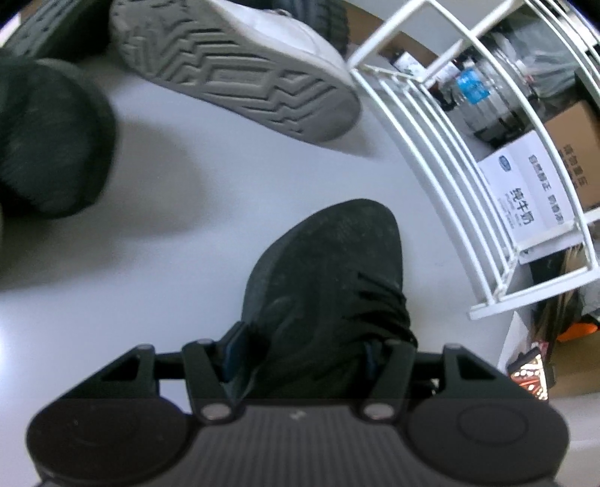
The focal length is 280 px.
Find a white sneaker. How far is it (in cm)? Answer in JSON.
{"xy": [261, 64], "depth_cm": 20.1}
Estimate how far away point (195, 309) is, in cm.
18.8
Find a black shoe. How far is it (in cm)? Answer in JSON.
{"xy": [323, 300], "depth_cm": 13.8}
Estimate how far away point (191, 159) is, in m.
0.22
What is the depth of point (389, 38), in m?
0.27
